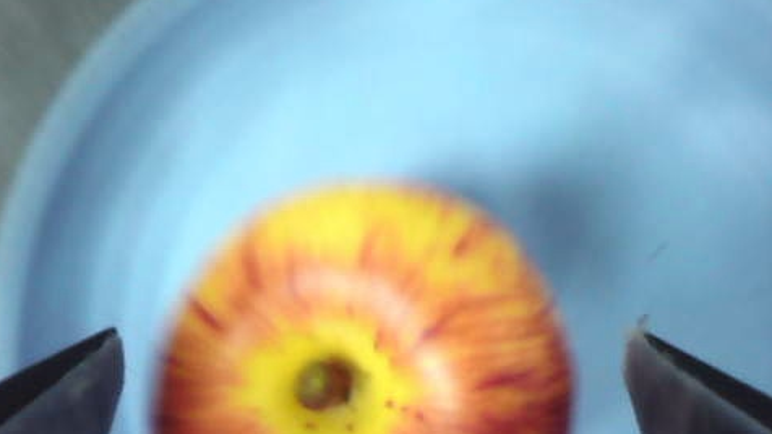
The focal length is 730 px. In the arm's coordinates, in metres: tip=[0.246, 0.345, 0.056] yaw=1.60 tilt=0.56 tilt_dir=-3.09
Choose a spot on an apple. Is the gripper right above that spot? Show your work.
Apple: at (360, 404)
Spot straight below the gripper: (383, 349)
Gap right in the image ~ -0.003 m
Gap up in the image ~ -0.008 m
Image right, in the arm's axes = (cos(yaw), sin(yaw)) = (cos(1.60), sin(1.60)) = (-0.029, 1.000)
Image up, in the arm's axes = (-sin(yaw), cos(yaw)) = (-1.000, -0.029)
Move = gap right * image right + gap up * image up = -0.003 * (-0.029, 1.000) + (-0.008) * (-1.000, -0.029) = (0.008, -0.003) m
Goal = tip + move = (0.246, 0.345) + (0.008, -0.003) = (0.254, 0.342) m
Length of the move = sqrt(0.008**2 + (-0.003)**2) = 0.009 m
Lined up (within 0.02 m)? 0.009 < 0.02, so yes
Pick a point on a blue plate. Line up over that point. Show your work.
Blue plate: at (565, 51)
Spot straight below the gripper: (383, 349)
Gap right in the image ~ 0.043 m
Gap up in the image ~ 0.073 m
Image right, in the arm's axes = (cos(yaw), sin(yaw)) = (cos(1.60), sin(1.60)) = (-0.029, 1.000)
Image up, in the arm's axes = (-sin(yaw), cos(yaw)) = (-1.000, -0.029)
Move = gap right * image right + gap up * image up = 0.043 * (-0.029, 1.000) + 0.073 * (-1.000, -0.029) = (-0.074, 0.041) m
Goal = tip + move = (0.246, 0.345) + (-0.074, 0.041) = (0.172, 0.386) m
Length of the move = sqrt((-0.074)**2 + 0.041**2) = 0.085 m
Already lined up (within 0.02 m)? 0.085 >= 0.02, so no
